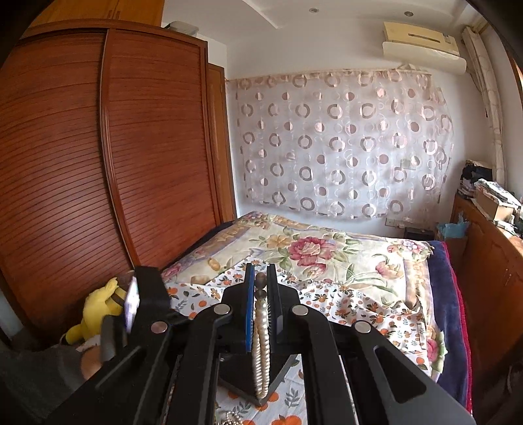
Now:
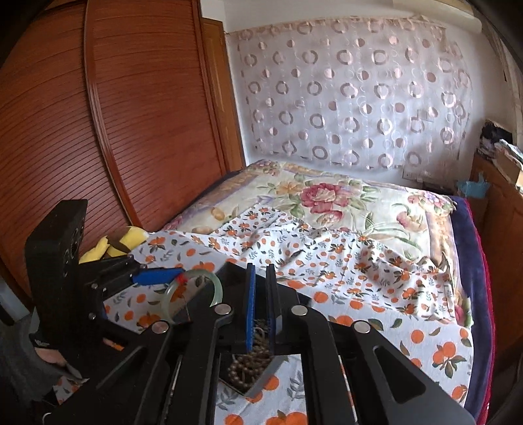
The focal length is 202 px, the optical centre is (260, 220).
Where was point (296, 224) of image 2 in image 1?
[284, 276]
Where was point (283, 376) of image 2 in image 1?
[281, 392]
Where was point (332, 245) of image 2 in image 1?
[316, 295]
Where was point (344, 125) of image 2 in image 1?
[331, 177]
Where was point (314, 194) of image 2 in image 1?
[301, 248]
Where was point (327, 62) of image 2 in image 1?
[318, 116]
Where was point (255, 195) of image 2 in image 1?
[248, 247]
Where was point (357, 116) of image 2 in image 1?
[344, 169]
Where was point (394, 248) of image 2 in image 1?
[372, 295]
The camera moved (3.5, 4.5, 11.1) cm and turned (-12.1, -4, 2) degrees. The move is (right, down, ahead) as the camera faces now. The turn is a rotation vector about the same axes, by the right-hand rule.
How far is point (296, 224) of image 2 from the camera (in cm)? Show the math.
Same point in image 1: (284, 276)
Lens distortion: small
Corrected for the turn = (284, 276) rotated by (12.1, 4, -2) degrees = (299, 231)
Shift in y = 231 − 224 = 7 px, too small to triangulate
Depth ≈ 84.9 cm
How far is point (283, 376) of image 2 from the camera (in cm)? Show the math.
Same point in image 1: (281, 392)
Lens distortion: too large to triangulate
Depth ≈ 17.9 cm
